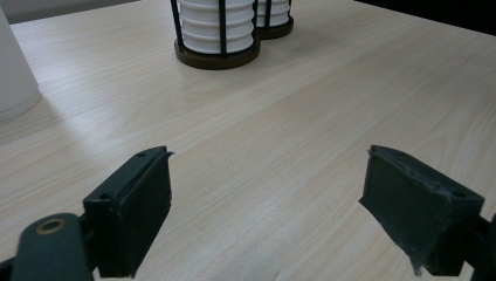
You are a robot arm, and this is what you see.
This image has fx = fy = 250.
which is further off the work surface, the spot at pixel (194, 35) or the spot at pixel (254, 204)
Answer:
The one that's higher is the spot at pixel (194, 35).
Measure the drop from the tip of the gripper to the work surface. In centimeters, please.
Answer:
The tool tip's height over the work surface is 5.8 cm.
